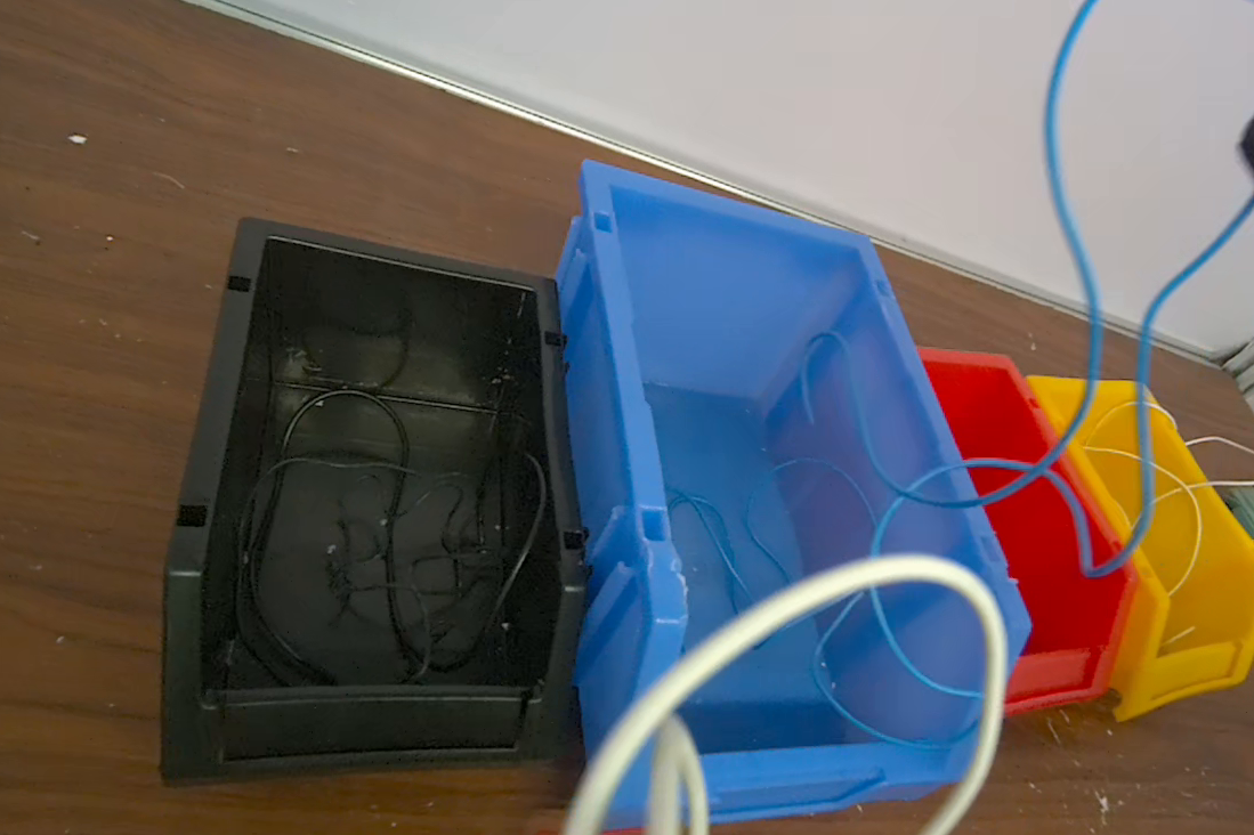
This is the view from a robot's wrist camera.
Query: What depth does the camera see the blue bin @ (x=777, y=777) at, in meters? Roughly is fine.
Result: approximately 0.28m
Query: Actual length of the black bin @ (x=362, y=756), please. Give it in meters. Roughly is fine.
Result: approximately 0.18m
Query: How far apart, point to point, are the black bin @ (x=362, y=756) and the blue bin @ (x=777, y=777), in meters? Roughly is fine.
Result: approximately 0.14m
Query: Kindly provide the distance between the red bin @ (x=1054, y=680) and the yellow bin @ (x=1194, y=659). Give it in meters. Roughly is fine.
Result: approximately 0.10m
